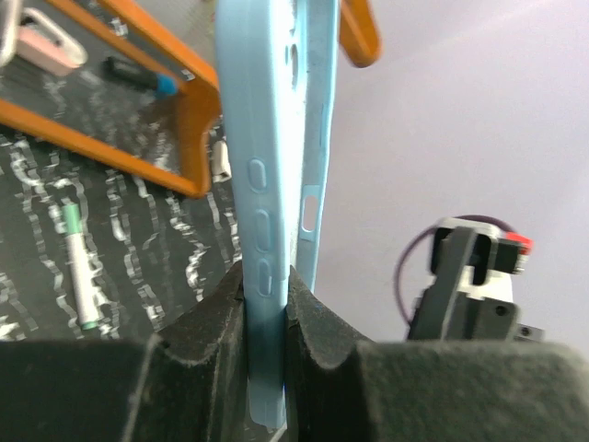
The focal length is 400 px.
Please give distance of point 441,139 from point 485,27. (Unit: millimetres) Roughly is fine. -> 172 mm
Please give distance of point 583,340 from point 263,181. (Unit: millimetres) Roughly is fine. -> 720 mm
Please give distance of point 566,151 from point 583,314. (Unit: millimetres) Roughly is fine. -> 243 mm
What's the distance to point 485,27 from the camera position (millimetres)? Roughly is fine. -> 609 mm
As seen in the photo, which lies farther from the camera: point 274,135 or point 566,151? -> point 566,151
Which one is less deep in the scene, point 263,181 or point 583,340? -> point 263,181
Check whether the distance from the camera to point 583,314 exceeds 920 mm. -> no
